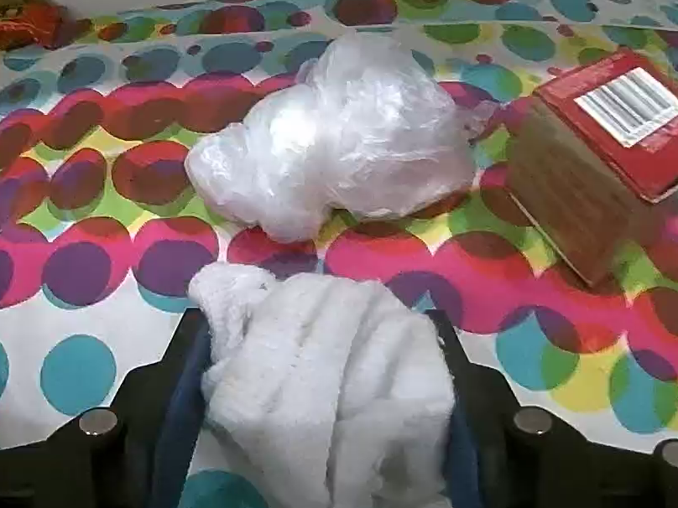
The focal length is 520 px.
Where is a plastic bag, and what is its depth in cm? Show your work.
Pixel: (336, 149)
Endpoints: (252, 223), (438, 85)
Apparent size = √((438 - 252)² + (223 - 85)²) = 232 px
Real size ≈ 6.1 cm
Depth = focal length × real size / apparent size = 520 × 6.1 / 232 = 13.7 cm
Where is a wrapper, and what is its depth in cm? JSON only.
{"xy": [2, 20], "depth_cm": 22.4}
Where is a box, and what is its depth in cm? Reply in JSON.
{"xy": [613, 165], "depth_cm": 10.5}
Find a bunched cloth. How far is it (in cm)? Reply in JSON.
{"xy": [327, 400], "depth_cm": 8.8}
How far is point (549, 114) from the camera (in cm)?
12.0
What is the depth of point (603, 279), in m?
0.134
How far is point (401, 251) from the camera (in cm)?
14.6
